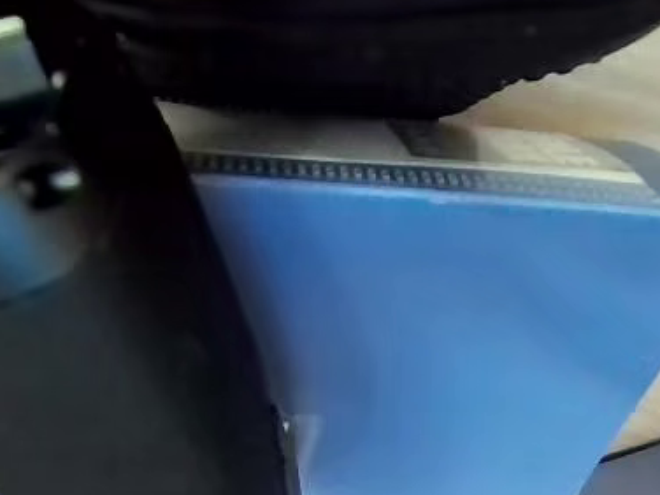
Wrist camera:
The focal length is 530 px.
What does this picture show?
A blurry close-up shows a flat blue object with a dark, ridged strip along its top edge, partly blocked by black shapes above and to the left, with a pale tan surface behind.
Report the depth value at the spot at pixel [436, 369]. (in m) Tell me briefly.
0.086 m or so.
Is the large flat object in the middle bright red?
No, it's blue.
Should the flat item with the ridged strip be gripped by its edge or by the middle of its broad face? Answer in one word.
Edge
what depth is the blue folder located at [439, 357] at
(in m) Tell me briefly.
Roughly 0.084 m.
